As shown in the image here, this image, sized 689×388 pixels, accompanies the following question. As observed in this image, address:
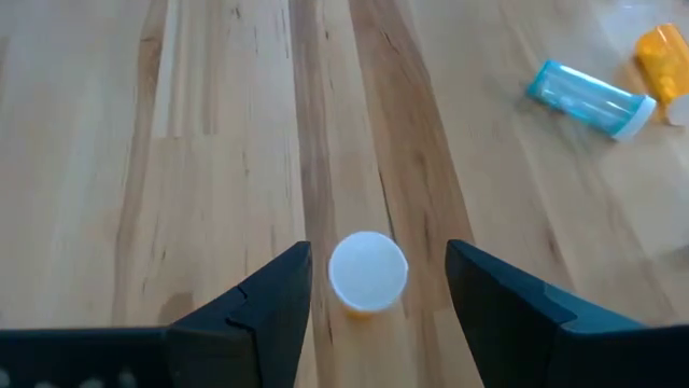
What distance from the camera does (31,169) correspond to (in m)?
0.197

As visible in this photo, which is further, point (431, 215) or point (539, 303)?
point (431, 215)

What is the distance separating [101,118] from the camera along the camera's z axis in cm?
21.2

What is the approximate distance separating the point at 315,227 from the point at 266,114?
0.080m

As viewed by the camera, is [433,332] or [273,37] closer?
[433,332]

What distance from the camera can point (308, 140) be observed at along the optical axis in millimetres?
207

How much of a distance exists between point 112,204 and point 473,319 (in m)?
0.193

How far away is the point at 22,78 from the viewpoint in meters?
0.223

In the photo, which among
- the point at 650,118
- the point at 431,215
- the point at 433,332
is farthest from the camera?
the point at 650,118

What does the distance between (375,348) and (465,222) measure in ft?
0.264

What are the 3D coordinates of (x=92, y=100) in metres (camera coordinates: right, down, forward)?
(-0.163, -0.059, 0.217)

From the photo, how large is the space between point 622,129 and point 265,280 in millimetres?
222

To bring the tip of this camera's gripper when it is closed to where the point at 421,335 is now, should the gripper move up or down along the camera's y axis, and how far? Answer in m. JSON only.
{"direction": "down", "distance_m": 0.048}

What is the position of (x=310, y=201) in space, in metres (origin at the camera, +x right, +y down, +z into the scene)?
(-0.022, 0.003, 0.192)

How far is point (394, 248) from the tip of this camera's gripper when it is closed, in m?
0.011

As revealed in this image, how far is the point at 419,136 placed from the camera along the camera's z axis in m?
0.210

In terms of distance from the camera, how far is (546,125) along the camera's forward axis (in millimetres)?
214

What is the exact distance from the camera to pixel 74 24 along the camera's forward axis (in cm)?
24.4

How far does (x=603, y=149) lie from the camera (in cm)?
20.8

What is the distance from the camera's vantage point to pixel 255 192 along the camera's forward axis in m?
0.193

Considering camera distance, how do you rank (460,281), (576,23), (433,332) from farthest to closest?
(576,23) > (433,332) > (460,281)

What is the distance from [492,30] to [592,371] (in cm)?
25.1

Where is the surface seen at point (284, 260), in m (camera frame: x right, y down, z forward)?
(-0.017, 0.017, 0.089)

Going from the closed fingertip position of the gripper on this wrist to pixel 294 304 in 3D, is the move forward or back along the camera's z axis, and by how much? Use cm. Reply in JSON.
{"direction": "back", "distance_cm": 2.8}

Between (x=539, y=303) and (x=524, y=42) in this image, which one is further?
(x=524, y=42)

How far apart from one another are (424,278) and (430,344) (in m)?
0.031

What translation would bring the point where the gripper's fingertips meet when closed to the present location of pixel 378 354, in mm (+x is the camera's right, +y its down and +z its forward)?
(2, 55, 52)
